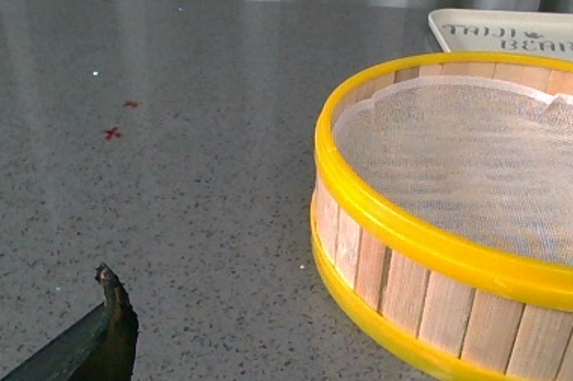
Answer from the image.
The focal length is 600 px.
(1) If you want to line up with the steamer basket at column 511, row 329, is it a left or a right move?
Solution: right
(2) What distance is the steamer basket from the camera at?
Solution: ~21.5cm
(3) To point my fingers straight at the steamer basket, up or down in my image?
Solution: down
